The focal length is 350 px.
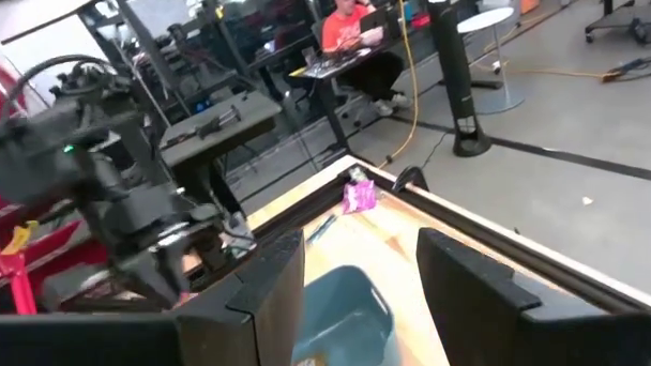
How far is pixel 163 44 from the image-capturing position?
120.3cm

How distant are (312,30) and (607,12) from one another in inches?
108.80

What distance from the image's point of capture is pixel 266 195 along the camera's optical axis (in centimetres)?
294.1

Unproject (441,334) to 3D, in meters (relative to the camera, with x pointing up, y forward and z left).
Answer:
(-0.039, 0.088, -0.030)

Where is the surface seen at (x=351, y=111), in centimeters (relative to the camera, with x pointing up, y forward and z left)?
(72.7, 353.3, -27.1)

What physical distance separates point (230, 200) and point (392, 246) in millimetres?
1261

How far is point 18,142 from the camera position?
304 mm

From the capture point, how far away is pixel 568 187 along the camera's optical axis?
5.669ft

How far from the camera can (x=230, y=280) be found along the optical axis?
7.0 centimetres

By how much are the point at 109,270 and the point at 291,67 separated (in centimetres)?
345.1

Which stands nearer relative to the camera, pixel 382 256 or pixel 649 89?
pixel 382 256

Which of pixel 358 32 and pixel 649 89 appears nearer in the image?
pixel 649 89

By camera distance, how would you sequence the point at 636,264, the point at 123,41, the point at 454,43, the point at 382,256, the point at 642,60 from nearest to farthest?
1. the point at 382,256
2. the point at 636,264
3. the point at 454,43
4. the point at 642,60
5. the point at 123,41

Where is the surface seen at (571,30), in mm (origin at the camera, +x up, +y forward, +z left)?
(1555, 3426, -2503)

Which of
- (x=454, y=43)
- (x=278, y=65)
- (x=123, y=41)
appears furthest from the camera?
(x=278, y=65)

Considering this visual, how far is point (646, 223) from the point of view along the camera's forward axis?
139.4cm

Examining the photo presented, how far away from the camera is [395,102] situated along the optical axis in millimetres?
3403

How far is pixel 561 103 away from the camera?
94.89 inches

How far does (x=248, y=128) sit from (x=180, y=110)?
2.39m

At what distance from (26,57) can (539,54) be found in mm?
4191

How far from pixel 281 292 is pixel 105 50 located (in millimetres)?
3295

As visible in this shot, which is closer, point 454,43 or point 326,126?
point 454,43

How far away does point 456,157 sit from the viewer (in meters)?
2.36
